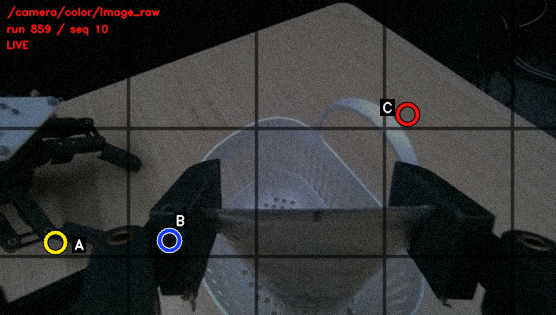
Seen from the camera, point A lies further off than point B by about 0.212 meters.
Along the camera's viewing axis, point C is 0.351 meters out.
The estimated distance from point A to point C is 0.410 meters.
